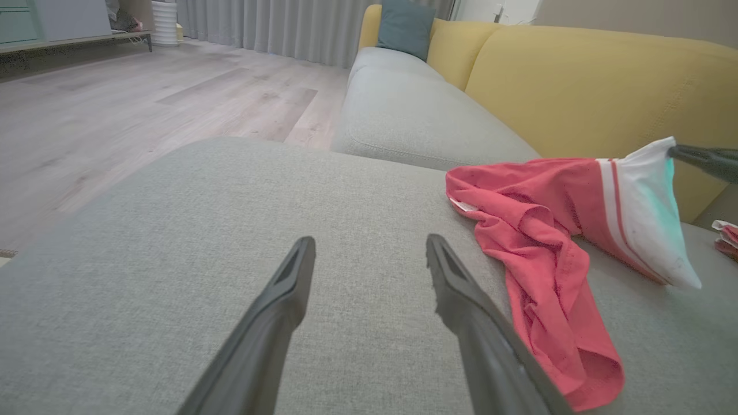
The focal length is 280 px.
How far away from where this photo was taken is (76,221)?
0.245 m

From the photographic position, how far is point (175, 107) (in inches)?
55.67

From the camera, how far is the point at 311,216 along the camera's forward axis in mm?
284

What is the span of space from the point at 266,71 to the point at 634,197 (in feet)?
9.085

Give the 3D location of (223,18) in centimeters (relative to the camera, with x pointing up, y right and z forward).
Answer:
(227.1, -163.5, 306.1)

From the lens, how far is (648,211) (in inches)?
9.89

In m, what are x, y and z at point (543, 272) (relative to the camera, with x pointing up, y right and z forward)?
(-0.043, 0.141, 0.225)

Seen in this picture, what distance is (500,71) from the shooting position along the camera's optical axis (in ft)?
3.793

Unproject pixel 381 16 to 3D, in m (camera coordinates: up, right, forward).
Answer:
(1.726, 0.108, 2.339)

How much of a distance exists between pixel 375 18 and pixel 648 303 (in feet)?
9.124

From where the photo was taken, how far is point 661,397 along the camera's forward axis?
0.192 m

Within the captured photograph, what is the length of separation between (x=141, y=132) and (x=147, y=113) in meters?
0.230

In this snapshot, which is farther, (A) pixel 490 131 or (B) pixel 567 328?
(A) pixel 490 131

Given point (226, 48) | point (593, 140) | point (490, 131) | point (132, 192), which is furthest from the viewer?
point (226, 48)

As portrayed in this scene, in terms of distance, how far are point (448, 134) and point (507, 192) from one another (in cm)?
40.6

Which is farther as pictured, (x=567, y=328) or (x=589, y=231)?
(x=589, y=231)

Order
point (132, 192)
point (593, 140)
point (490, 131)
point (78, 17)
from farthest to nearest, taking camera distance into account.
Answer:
point (78, 17)
point (490, 131)
point (593, 140)
point (132, 192)

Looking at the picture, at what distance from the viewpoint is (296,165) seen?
378mm

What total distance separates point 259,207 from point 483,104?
124.6 cm

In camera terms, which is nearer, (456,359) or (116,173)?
(456,359)

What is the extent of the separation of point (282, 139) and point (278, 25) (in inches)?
102.46

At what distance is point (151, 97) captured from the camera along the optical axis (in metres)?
1.473

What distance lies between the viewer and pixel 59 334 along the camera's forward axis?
0.162 metres
